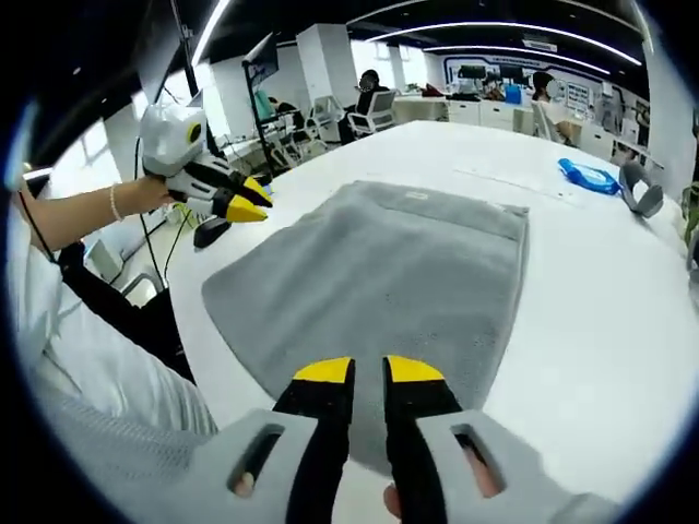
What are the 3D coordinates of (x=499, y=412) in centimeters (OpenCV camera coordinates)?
(10.4, 11.9, 12.2)

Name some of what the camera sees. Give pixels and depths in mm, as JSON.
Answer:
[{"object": "towel", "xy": [383, 284], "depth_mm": 245}]

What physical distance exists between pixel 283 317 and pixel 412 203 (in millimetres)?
259

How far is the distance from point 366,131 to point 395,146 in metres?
2.294

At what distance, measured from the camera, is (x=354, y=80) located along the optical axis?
3.416 m

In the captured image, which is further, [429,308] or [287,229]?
[287,229]

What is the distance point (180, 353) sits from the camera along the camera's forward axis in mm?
458

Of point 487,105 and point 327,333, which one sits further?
point 487,105

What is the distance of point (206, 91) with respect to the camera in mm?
2745

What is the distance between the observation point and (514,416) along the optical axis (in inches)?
4.50

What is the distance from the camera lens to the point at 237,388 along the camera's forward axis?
17.3 cm

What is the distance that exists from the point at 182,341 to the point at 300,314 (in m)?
0.179

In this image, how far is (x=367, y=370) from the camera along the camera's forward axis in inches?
6.87

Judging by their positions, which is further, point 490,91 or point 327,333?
point 490,91

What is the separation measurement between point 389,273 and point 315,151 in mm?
3793

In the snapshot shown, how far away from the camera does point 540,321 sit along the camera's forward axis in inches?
6.60

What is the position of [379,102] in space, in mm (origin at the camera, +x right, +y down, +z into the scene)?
(211, -1829, 2320)

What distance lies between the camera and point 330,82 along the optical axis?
3170mm
